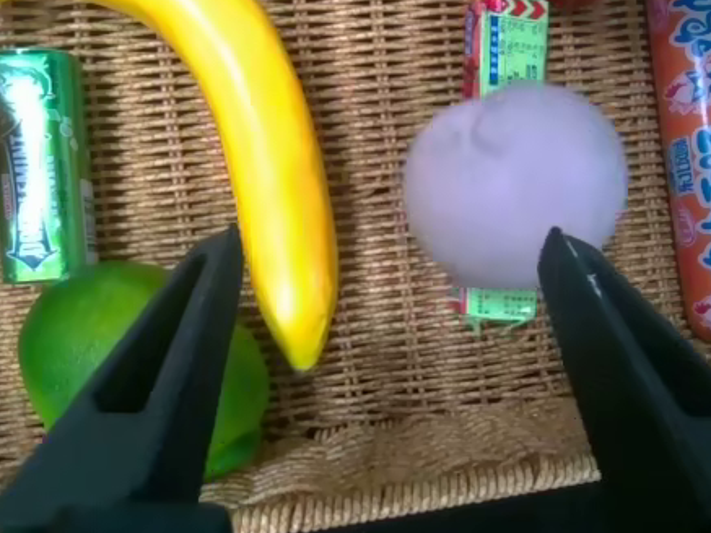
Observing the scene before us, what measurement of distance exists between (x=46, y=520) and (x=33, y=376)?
10.2cm

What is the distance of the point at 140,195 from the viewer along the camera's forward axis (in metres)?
0.21

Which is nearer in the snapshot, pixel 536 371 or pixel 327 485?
pixel 327 485

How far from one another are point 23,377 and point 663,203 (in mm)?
255

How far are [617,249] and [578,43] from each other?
0.303 ft

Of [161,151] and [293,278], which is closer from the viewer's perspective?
[293,278]

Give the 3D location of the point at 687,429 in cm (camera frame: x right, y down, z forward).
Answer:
(4.9, 2.4, 7.8)

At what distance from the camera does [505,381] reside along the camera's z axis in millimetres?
224

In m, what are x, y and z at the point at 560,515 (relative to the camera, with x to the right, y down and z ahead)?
(0.090, 0.109, 0.229)

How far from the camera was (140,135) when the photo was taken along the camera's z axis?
20.9 centimetres

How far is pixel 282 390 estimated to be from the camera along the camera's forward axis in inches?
8.35

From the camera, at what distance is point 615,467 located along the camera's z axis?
93 mm

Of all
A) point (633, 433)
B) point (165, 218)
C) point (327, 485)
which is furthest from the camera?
point (165, 218)

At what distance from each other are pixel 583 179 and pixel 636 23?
12.6 cm

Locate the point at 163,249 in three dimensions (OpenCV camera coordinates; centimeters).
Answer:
(-7.6, -0.7, 20.9)

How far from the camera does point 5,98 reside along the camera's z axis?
0.18 meters

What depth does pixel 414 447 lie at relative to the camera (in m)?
0.19

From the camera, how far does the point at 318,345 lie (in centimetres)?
17.5

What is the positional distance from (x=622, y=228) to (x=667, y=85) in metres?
0.06

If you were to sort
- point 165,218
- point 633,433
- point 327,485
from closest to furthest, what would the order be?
point 633,433 → point 327,485 → point 165,218

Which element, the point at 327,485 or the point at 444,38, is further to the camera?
the point at 444,38

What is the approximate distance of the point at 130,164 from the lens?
0.21 meters

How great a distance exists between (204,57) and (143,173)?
58 millimetres
